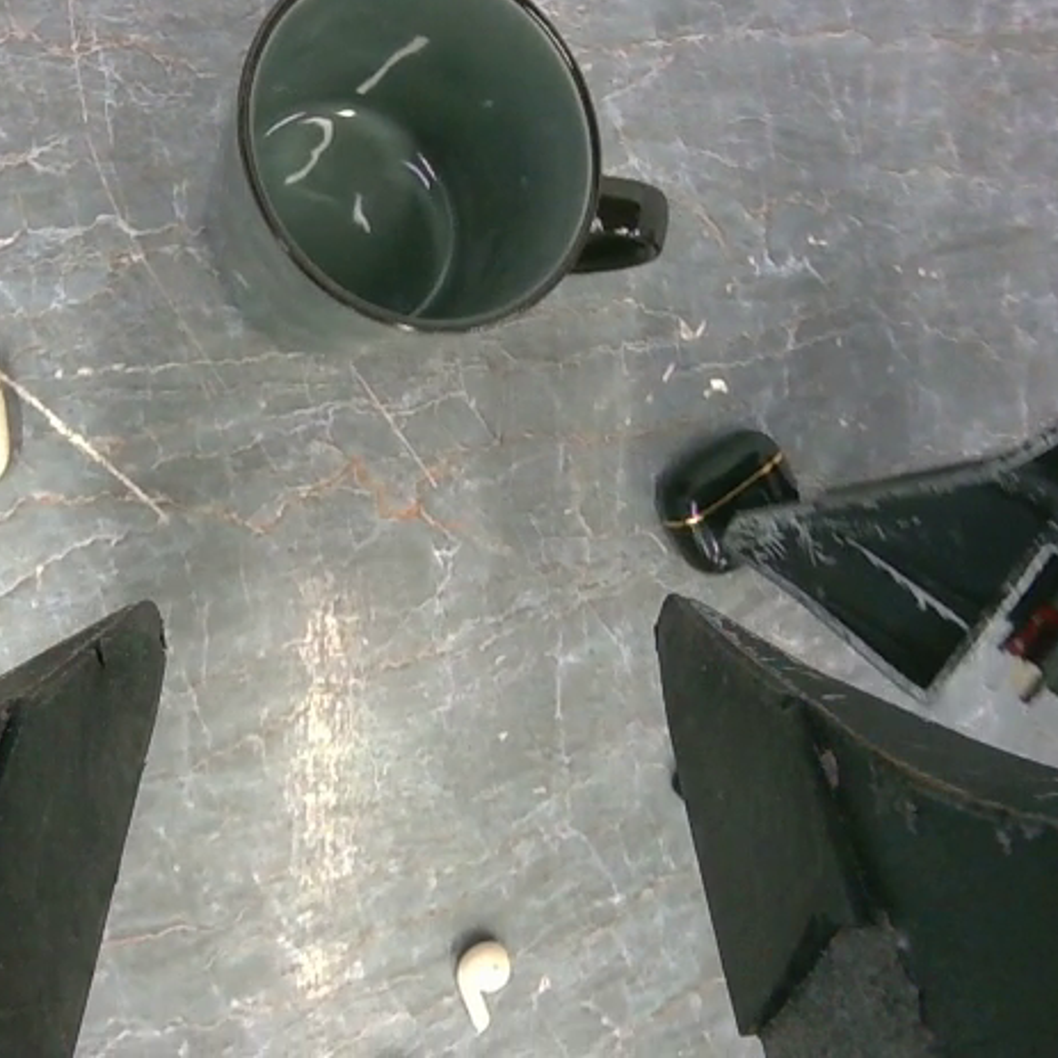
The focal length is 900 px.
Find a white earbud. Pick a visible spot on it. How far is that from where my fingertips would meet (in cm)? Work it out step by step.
Where the fingertips would meet: pixel (410, 625), depth ≈ 14.9 cm
White earbud: pixel (485, 967), depth ≈ 30.7 cm
Ahead = object depth − fingertip depth = 30.7 − 14.9 = 15.8 cm
Right of the fingertips ≈ 2.4 cm
Down from the fingertips ≈ 13.8 cm
Distance = √(ahead² + right² + down²) = √(15.8² + 2.4² + 13.8²) = 21.1 cm
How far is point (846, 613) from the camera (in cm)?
26.3
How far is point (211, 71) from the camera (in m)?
0.274
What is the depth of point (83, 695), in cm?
11.4
